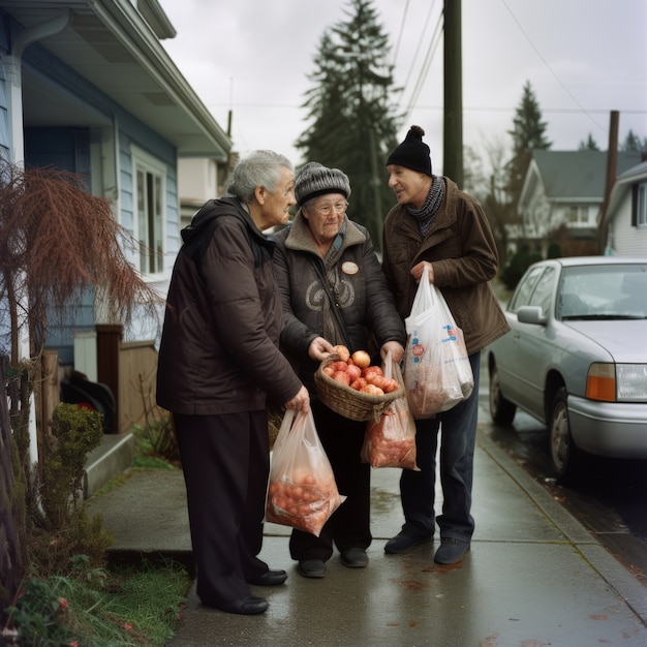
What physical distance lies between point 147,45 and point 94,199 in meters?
3.22

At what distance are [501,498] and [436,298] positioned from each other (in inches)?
78.6

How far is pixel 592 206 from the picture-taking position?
2250 inches

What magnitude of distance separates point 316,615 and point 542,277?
4944mm

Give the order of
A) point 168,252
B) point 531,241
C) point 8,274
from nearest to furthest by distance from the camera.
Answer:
1. point 8,274
2. point 168,252
3. point 531,241

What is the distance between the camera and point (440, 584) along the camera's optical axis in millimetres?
3967

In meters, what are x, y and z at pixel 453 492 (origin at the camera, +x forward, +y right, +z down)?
(4.35, 0.69, 0.89)

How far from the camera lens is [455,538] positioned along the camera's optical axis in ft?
14.3

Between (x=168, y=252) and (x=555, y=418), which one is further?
(x=168, y=252)

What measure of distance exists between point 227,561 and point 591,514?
3.03m

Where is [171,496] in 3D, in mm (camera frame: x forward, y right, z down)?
(5109, -948, 1076)

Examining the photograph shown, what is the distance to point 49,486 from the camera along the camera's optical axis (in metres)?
3.44

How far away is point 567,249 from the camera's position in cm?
4216

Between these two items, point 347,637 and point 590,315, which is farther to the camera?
point 590,315

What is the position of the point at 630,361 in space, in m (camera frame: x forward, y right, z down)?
(5.50, 2.06, 0.25)

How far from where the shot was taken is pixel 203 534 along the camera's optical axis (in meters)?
3.50

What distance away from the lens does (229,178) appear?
370 centimetres

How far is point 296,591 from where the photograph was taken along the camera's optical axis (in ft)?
12.7

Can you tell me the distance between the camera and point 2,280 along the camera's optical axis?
3160 mm

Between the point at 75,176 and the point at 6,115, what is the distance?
1688 millimetres

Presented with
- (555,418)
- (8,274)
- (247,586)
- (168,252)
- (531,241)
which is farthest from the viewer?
(531,241)

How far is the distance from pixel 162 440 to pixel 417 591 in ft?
9.82

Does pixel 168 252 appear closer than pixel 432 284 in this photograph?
No
